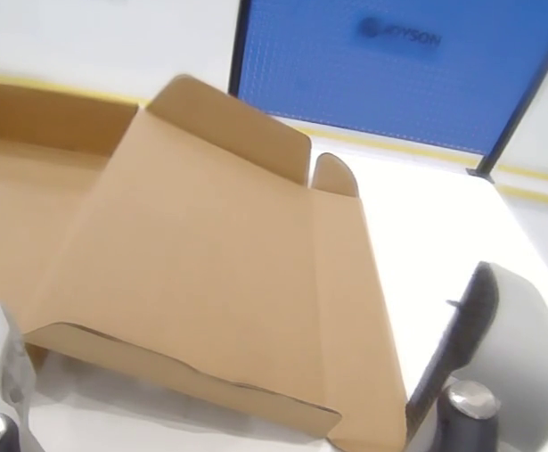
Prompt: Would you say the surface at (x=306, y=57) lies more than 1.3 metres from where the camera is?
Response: Yes.

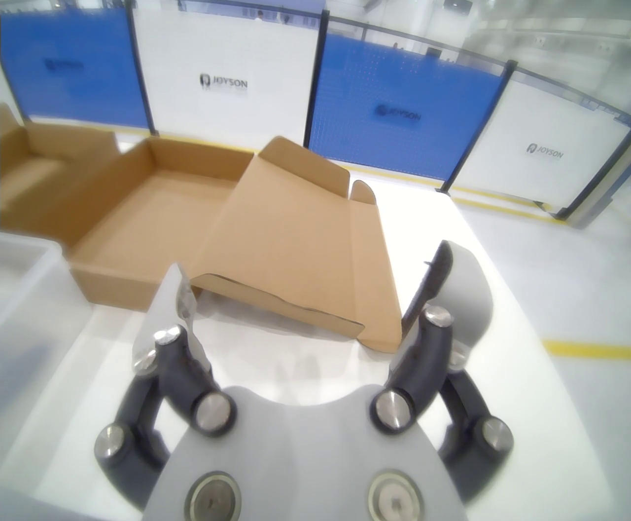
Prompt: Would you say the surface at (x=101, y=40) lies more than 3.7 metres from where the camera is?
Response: No.

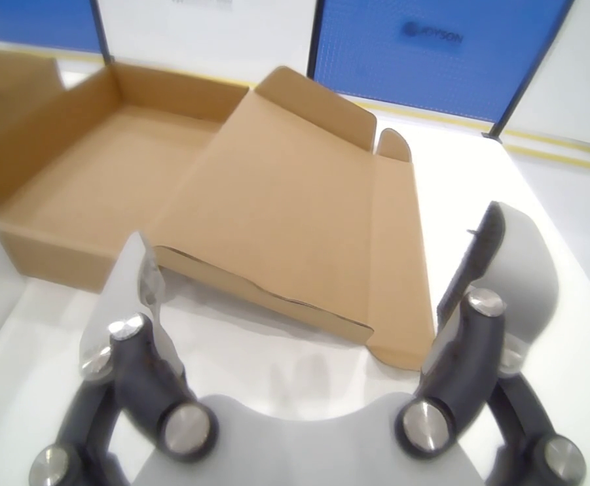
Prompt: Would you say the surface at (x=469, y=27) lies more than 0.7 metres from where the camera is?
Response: Yes.

